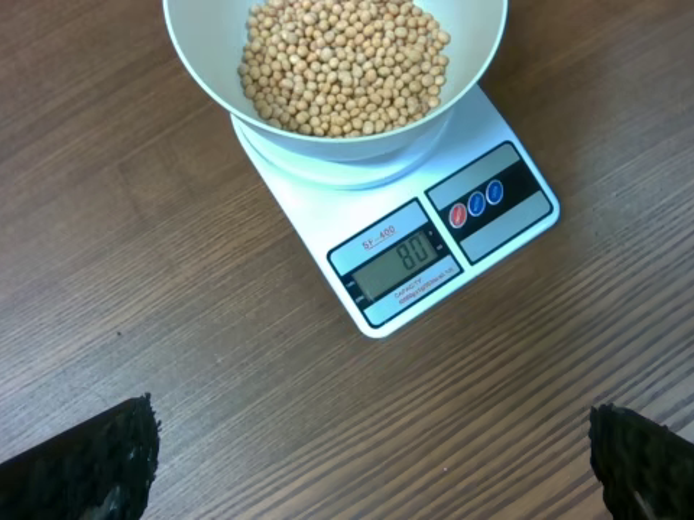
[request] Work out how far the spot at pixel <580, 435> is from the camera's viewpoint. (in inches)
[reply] 11.2 inches
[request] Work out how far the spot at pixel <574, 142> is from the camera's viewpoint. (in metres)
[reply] 0.318 metres
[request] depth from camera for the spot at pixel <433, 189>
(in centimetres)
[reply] 29.1 centimetres
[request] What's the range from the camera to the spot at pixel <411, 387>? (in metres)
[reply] 0.293 metres
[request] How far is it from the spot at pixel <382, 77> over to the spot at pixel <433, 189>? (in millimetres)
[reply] 73 millimetres
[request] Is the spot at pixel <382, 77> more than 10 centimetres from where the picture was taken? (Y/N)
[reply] Y
